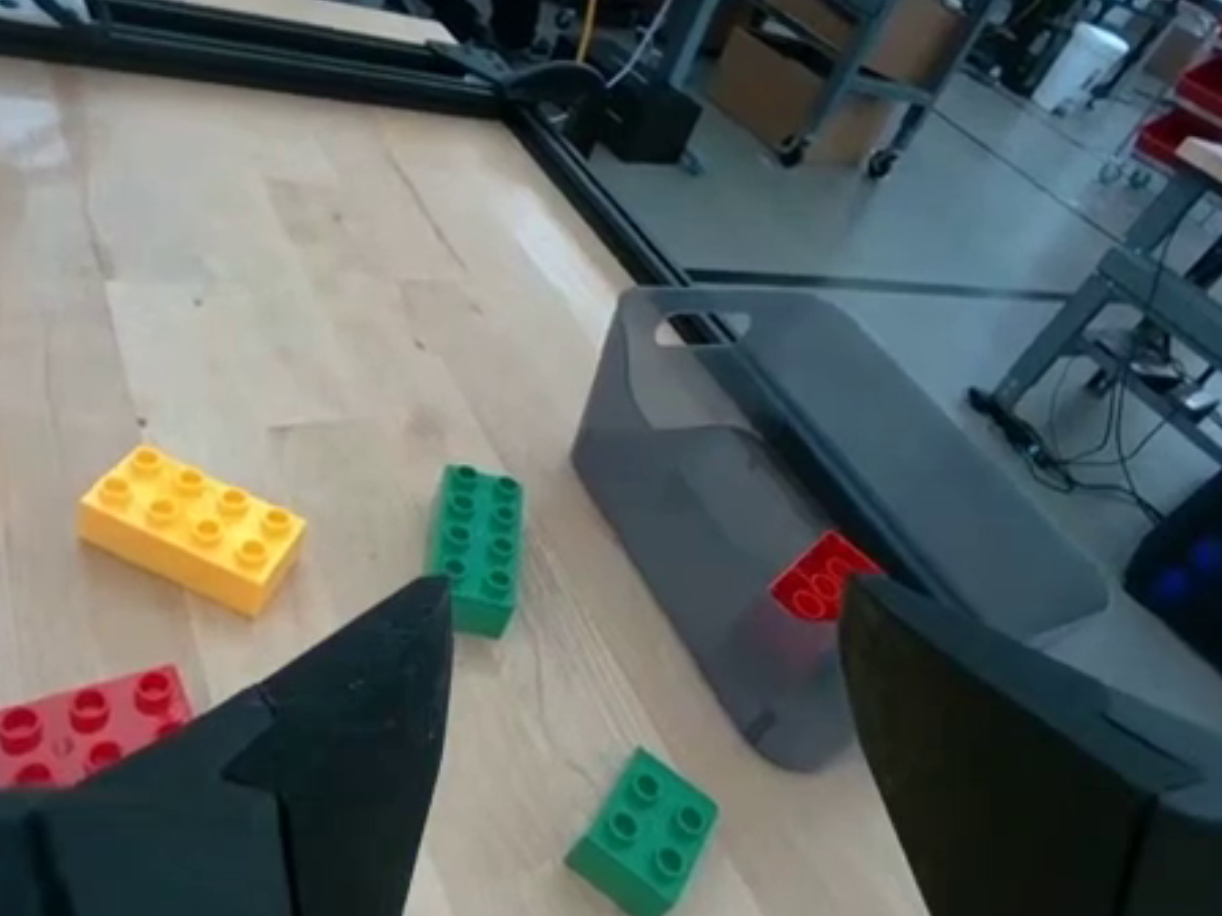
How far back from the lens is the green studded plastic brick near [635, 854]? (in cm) 26 cm
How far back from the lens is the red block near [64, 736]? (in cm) 22 cm
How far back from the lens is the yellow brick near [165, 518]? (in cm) 28 cm
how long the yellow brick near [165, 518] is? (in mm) 65 mm
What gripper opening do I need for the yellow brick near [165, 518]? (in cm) 3 cm
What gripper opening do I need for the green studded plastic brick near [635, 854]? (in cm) 3 cm
